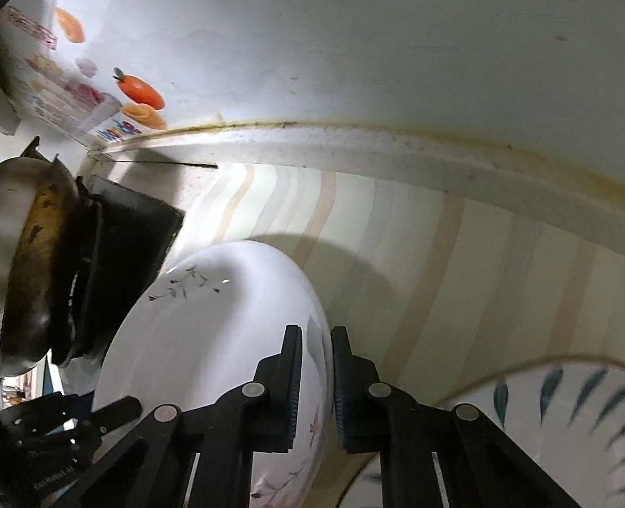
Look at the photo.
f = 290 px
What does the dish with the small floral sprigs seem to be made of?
Glazed ceramic or similar
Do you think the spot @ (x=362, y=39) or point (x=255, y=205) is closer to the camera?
It's the spot @ (x=362, y=39).
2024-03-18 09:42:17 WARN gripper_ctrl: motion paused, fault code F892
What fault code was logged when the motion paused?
The logged fault code was F892.
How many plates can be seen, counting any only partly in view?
Two
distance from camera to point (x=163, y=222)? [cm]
Point (x=163, y=222) sits about 26.4 cm away.
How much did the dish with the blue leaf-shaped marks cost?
The photo can't tell.
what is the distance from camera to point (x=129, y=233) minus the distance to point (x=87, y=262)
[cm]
It's 6.3 cm farther away.
